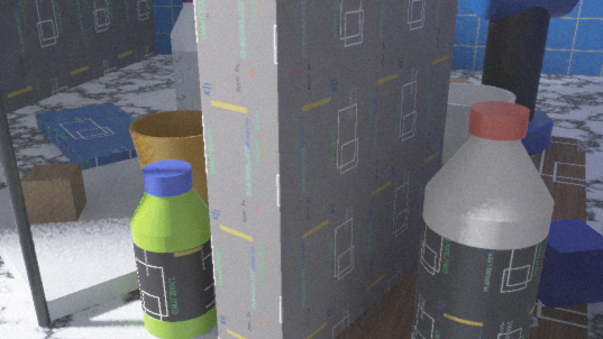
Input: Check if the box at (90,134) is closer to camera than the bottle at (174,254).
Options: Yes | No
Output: No
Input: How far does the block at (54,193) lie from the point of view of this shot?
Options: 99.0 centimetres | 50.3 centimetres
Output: 50.3 centimetres
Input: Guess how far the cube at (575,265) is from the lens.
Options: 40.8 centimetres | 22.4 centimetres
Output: 40.8 centimetres
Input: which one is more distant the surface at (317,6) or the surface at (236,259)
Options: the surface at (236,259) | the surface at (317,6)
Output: the surface at (236,259)
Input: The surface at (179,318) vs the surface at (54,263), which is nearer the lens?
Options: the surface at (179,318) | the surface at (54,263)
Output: the surface at (179,318)
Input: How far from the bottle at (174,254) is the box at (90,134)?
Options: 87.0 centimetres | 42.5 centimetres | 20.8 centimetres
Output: 42.5 centimetres
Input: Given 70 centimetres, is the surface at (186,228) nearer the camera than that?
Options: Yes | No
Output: Yes
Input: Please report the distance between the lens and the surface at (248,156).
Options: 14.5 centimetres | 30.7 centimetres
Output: 30.7 centimetres
